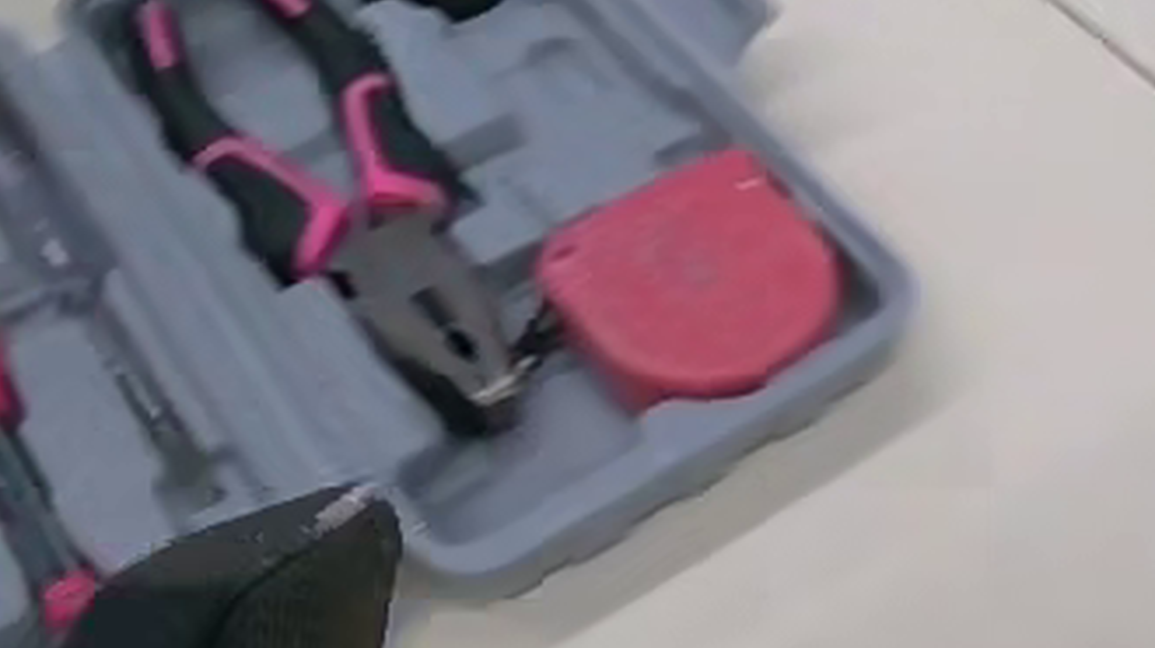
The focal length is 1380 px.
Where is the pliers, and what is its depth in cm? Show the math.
Location: (383, 246)
Opposite edges: (261, 259), (425, 135)
Size in pixels = sqrt((425 - 261)^2 + (259 - 135)^2) = 206 px
Actual size: about 4.6 cm
Distance from the camera = focal length * actual size / size in pixels = 1380 * 4.6 / 206 = 30.8 cm
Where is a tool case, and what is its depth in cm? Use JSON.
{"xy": [582, 89], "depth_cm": 33.5}
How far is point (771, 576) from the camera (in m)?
0.275
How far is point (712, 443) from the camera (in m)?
0.269
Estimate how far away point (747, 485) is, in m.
0.283
